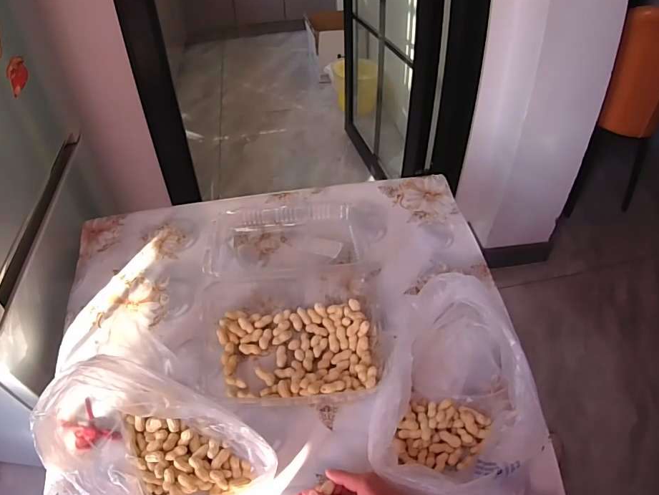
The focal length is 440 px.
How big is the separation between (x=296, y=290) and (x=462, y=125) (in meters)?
0.727

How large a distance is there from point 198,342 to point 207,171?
1261mm

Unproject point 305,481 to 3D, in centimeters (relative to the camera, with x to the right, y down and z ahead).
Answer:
(-1.9, 25.9, 43.7)

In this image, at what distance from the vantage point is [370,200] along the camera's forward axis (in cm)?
72.5

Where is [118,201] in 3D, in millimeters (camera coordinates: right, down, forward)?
(-506, -115, 967)

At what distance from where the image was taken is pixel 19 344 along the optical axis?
0.534m

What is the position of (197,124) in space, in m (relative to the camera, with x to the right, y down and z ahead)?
(-0.596, -0.576, 1.906)

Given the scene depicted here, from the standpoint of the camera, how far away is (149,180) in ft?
3.218

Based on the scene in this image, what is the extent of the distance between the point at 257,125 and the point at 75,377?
5.554 ft

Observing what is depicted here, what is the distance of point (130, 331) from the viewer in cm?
48.6

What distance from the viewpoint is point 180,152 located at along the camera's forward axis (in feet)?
3.268

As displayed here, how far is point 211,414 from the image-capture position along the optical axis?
0.409 m

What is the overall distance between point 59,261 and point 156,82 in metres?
0.446

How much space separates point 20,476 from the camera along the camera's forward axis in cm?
84.2

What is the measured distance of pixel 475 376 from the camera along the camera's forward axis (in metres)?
0.516

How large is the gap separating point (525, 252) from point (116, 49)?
4.218 feet

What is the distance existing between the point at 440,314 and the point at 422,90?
2.425 feet

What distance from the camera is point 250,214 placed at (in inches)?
27.32
